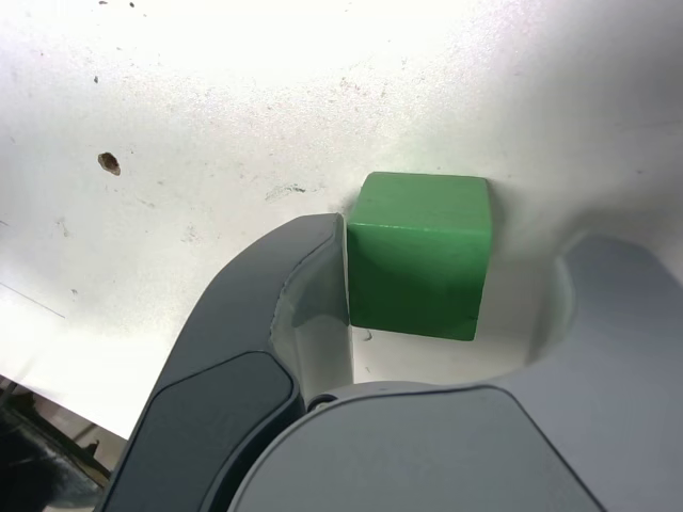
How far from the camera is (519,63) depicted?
12.2cm

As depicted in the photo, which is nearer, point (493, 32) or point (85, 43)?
point (493, 32)

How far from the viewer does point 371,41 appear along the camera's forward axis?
0.128 metres

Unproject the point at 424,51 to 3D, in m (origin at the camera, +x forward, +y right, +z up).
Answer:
(0.126, 0.026, 0.062)

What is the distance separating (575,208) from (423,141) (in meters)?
0.057

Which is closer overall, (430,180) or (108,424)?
(430,180)

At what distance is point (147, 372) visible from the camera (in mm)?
254

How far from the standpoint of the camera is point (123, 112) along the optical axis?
0.529ft

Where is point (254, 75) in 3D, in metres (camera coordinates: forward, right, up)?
(0.142, -0.029, 0.062)

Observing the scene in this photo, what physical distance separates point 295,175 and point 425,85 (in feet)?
0.186

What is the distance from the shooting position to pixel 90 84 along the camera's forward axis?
6.23 inches

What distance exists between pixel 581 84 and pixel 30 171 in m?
0.223

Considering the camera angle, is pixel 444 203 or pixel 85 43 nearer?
pixel 444 203

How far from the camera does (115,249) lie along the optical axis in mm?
203

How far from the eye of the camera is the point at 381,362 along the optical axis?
201 mm

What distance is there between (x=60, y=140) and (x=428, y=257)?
0.164 m

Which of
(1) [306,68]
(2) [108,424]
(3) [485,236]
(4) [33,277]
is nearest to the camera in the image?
(3) [485,236]

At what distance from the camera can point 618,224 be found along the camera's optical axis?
5.48 inches

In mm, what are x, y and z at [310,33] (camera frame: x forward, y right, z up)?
(131, -9, 70)

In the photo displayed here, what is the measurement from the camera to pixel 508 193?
0.469 feet

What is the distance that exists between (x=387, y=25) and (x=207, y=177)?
8.9 cm

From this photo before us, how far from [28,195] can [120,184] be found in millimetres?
56

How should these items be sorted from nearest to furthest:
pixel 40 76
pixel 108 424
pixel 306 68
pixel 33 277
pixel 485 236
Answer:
pixel 485 236 < pixel 306 68 < pixel 40 76 < pixel 33 277 < pixel 108 424
